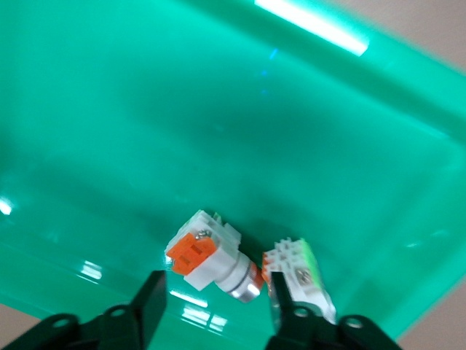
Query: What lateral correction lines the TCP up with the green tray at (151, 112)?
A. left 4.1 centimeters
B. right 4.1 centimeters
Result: A.
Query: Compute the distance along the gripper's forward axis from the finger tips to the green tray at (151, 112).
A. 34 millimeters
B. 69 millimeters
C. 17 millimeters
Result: C.
